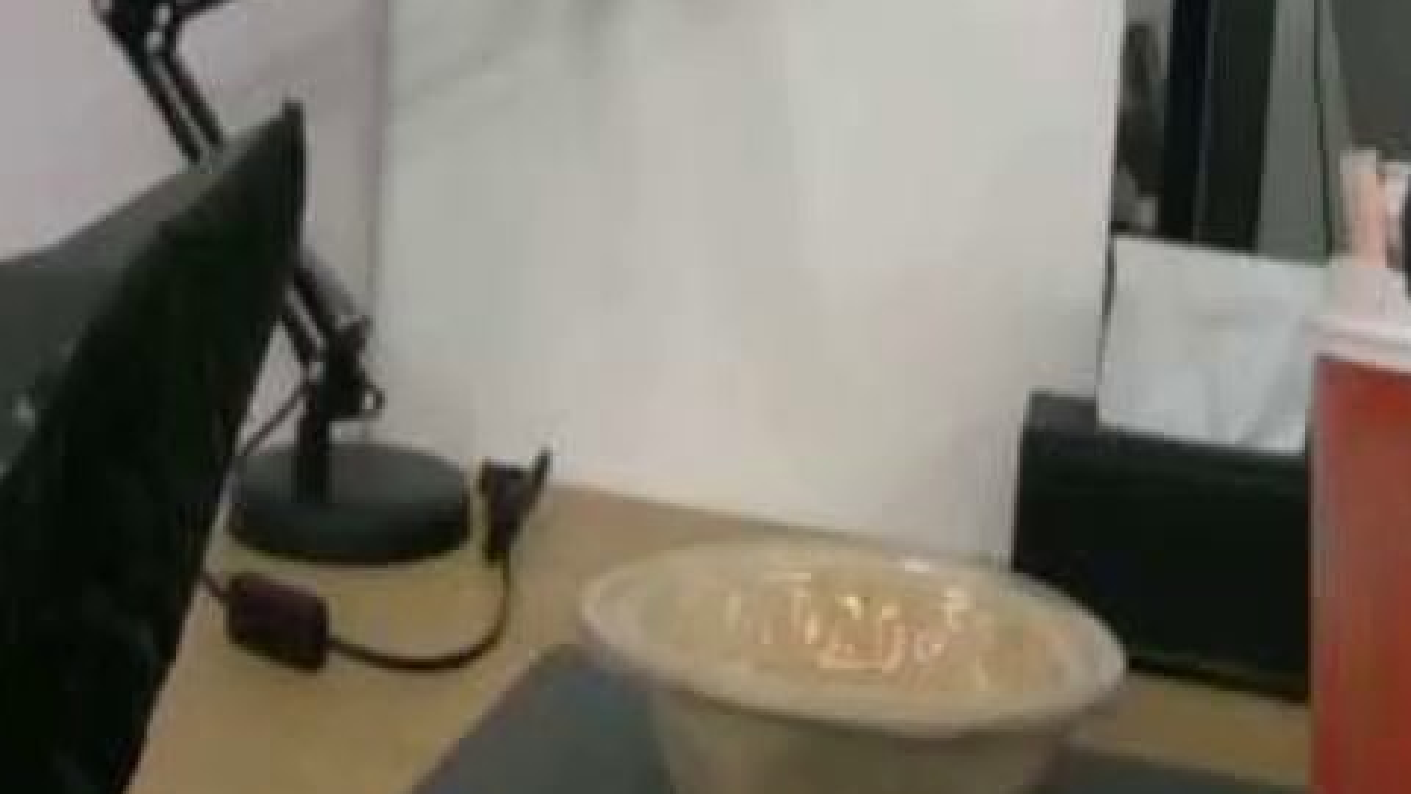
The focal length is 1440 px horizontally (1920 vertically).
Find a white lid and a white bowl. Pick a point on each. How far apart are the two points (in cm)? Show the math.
White lid: pixel (1362, 324), depth ≈ 48.3 cm
White bowl: pixel (862, 707), depth ≈ 49.9 cm
Difference in the image plane ≈ 19.5 cm
Depth difference = 49.9 - 48.3 = 1.6 cm
Straight-line distance = √(difference in the image plane² + depth difference²) = √(19.5² + 1.6²) = 19.6 cm
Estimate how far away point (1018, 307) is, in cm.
95.9
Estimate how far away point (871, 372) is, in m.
0.984
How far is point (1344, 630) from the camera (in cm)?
49.2
